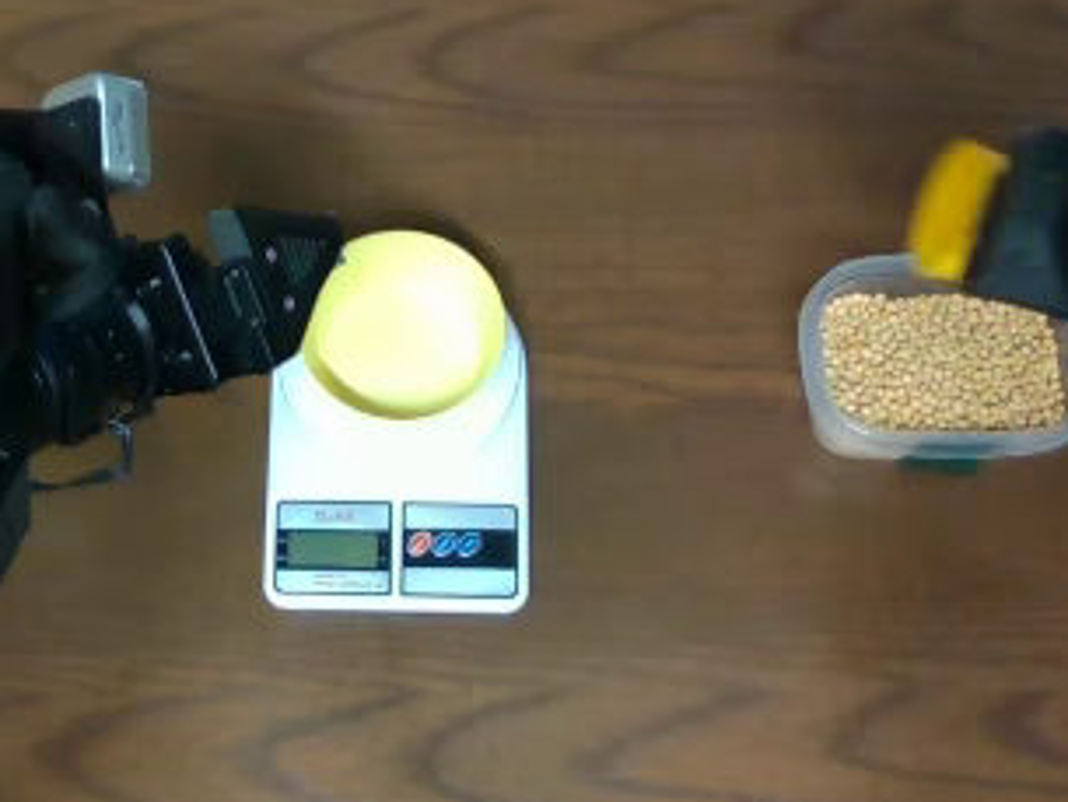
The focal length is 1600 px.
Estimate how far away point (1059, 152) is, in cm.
59.9
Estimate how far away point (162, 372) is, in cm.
65.8
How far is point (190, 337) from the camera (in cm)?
63.5
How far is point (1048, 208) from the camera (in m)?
0.604
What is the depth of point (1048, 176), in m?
0.601
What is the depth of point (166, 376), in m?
0.657
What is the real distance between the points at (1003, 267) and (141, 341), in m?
0.334
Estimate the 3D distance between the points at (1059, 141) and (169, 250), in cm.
33.8
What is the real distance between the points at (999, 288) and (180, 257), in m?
0.315
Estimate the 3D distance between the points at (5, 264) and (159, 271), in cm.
9.0
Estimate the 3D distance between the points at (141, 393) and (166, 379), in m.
0.020
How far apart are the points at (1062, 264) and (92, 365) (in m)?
0.370
